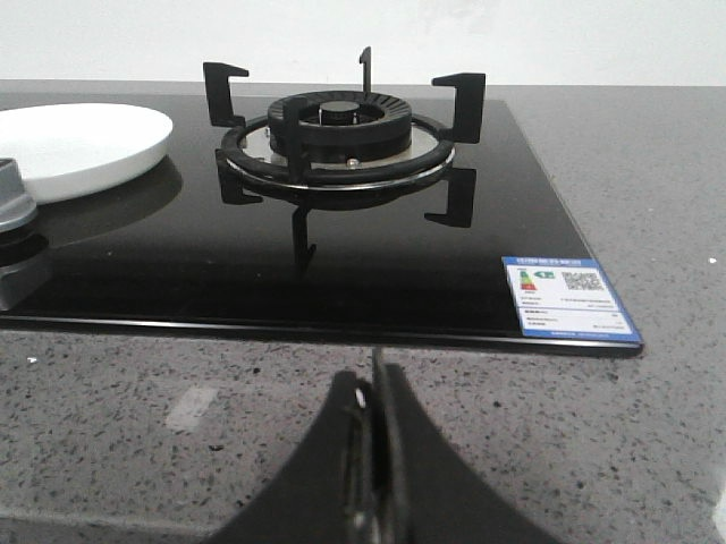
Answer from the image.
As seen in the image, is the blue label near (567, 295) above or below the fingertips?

Above.

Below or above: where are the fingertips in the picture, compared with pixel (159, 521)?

Above.

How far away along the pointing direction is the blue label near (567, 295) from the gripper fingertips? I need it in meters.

0.136 meters.

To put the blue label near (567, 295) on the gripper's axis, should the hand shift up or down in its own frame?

Down.

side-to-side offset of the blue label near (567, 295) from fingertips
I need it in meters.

0.091 meters right.

